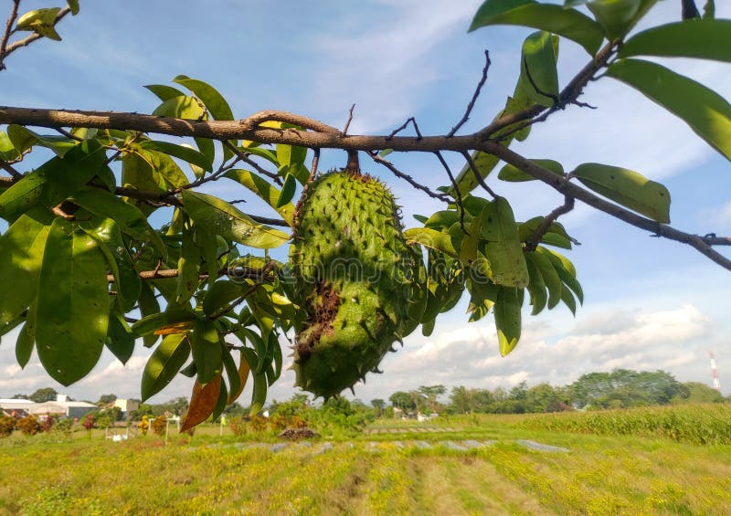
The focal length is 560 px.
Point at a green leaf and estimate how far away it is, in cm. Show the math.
Location: (70, 304)
Edges: (68, 384), (72, 226)
Apparent size = √((72 - 68)² + (384 - 226)²) = 158 px
Physical size ≈ 12.3 cm
Depth = focal length × physical size / apparent size = 560 × 12.3 / 158 = 43.6 cm
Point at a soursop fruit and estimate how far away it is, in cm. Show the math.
Location: (348, 280)
Edges: (337, 394), (355, 171)
Apparent size = √((355 - 337)² + (394 - 171)²) = 224 px
Physical size ≈ 21.1 cm
Depth = focal length × physical size / apparent size = 560 × 21.1 / 224 = 52.8 cm
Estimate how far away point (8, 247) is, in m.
0.455
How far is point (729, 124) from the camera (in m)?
0.408
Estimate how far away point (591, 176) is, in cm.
52.6
